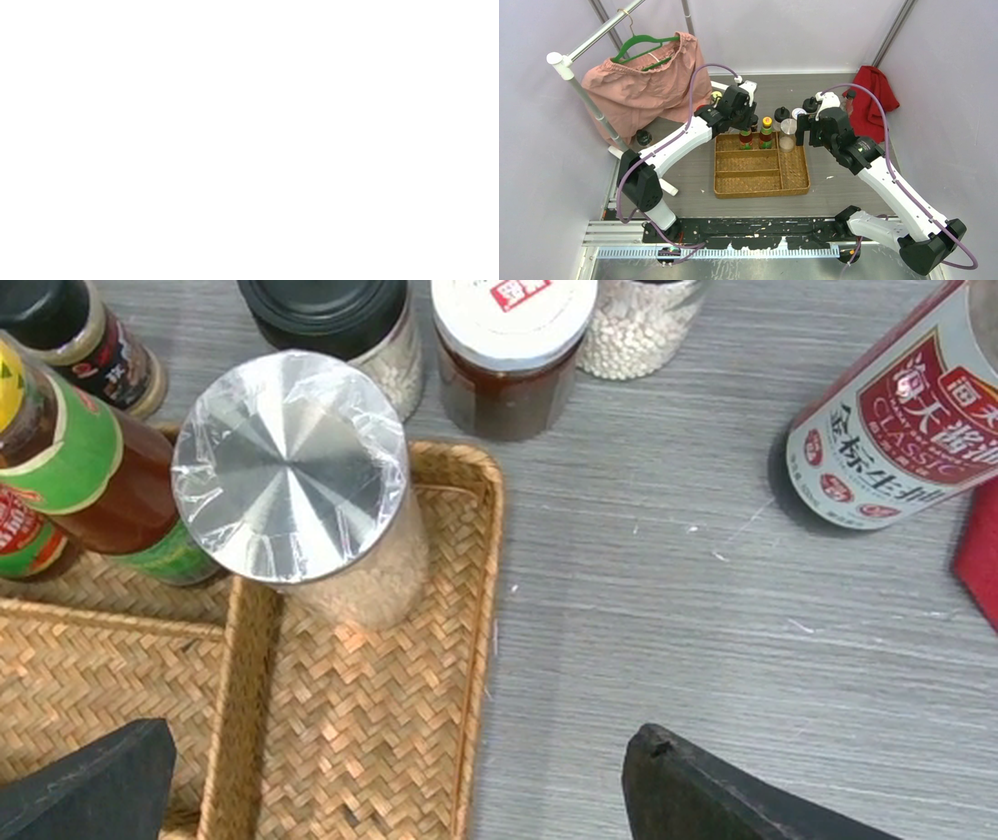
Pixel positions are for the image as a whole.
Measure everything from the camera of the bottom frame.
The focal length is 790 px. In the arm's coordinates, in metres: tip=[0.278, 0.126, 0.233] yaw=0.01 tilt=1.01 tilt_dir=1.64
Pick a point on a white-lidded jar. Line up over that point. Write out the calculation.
White-lidded jar: pixel (512, 285)
Where the gripper would land: (443, 745)
Offset right in the picture ≈ 0.032 m
Offset up in the picture ≈ 0.167 m
Picture right, in the arm's axes = (cos(yaw), sin(yaw)) = (cos(0.01), sin(0.01)) = (1.000, 0.010)
Picture up, in the arm's axes = (-sin(yaw), cos(yaw)) = (-0.010, 1.000)
Move = offset right · picture right + offset up · picture up = 0.032 · (1.000, 0.010) + 0.167 · (-0.010, 1.000) = (0.030, 0.167) m
Target = tip + move = (0.278, 0.126) + (0.030, 0.167) = (0.308, 0.293) m
Distance to move = √(0.030² + 0.167²) = 0.170 m
Lined up already (within 0.02 m)? 0.170 ≥ 0.02, so no
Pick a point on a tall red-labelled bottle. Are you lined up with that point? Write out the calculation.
Tall red-labelled bottle: pixel (954, 378)
Where the gripper would land: (443, 745)
Offset right in the picture ≈ 0.156 m
Offset up in the picture ≈ 0.104 m
Picture right, in the arm's axes = (cos(yaw), sin(yaw)) = (cos(0.01), sin(0.01)) = (1.000, 0.010)
Picture up, in the arm's axes = (-sin(yaw), cos(yaw)) = (-0.010, 1.000)
Move = offset right · picture right + offset up · picture up = 0.156 · (1.000, 0.010) + 0.104 · (-0.010, 1.000) = (0.155, 0.106) m
Target = tip + move = (0.278, 0.126) + (0.155, 0.106) = (0.433, 0.232) m
Distance to move = √(0.155² + 0.106²) = 0.188 m
Lined up (within 0.02 m)? 0.188 ≥ 0.02, so no
